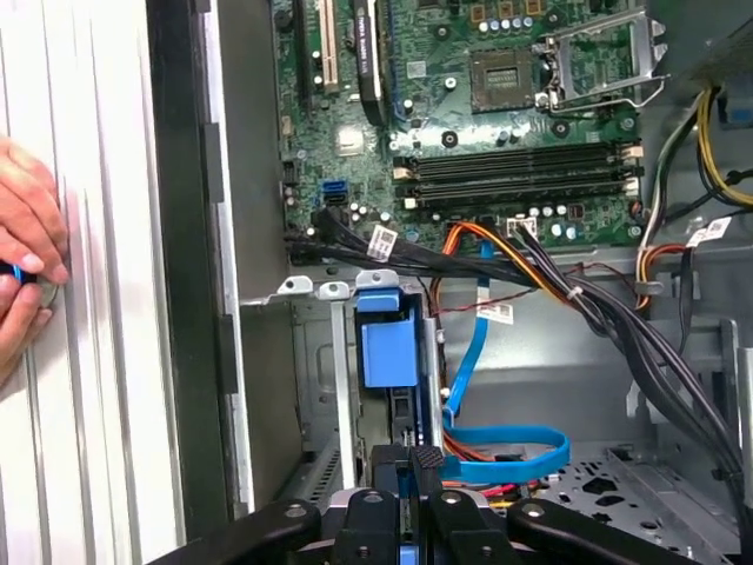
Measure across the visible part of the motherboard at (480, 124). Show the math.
True span ≈ 24.5 cm
Edge pixels: (280, 124), (638, 124)
Apparent span = 638 - 280 = 358 px
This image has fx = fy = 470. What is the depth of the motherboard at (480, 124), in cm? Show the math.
Distance = focal length × true span / apparent span = 470 × 24.5 / 358 = 32.2 cm
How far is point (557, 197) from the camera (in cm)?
31.4
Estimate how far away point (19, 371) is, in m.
0.39
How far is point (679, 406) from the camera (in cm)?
21.0
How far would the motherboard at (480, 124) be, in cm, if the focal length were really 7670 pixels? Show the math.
Distance = focal length × true span / apparent span = 7670 × 24.5 / 358 = 524.9 cm
